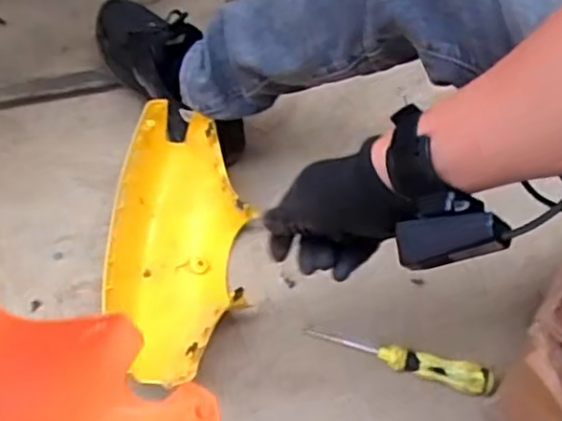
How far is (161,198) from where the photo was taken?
796 mm

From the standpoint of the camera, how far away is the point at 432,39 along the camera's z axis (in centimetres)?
50.8

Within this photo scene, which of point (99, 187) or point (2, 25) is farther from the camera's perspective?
point (2, 25)

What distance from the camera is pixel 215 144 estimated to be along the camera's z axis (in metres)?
0.781

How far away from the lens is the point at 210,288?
780 millimetres

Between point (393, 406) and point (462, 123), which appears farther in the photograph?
point (393, 406)

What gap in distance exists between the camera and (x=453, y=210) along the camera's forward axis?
0.442 metres

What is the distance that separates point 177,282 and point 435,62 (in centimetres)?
40.8

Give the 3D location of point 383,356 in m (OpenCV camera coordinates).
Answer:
(0.111, 0.158, 0.734)

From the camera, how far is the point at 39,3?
103.0 cm

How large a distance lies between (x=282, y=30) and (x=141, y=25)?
303 mm

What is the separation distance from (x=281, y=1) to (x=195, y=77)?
0.150 meters

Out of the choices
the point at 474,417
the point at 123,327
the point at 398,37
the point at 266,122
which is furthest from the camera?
the point at 266,122

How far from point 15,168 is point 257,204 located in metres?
0.310

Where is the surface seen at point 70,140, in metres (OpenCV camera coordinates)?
(-0.275, -0.092, 0.886)

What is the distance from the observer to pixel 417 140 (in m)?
0.438

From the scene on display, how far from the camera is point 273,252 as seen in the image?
1.946ft

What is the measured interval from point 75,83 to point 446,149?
0.630 m

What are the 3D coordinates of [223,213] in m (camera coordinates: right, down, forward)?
(-0.068, 0.004, 0.801)

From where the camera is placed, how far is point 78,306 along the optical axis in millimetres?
778

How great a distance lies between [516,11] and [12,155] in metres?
0.660

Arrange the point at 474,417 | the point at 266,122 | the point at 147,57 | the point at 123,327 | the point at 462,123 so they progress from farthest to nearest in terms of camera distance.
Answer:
the point at 266,122
the point at 147,57
the point at 474,417
the point at 462,123
the point at 123,327

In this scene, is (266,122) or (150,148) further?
(266,122)
